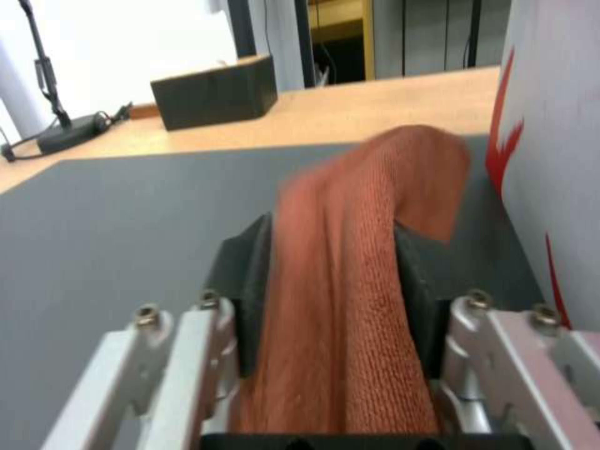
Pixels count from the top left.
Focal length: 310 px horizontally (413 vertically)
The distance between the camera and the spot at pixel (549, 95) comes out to 16 centimeters.
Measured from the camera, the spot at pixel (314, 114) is 55 centimeters away.
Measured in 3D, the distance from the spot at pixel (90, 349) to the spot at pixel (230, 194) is 20 centimeters.
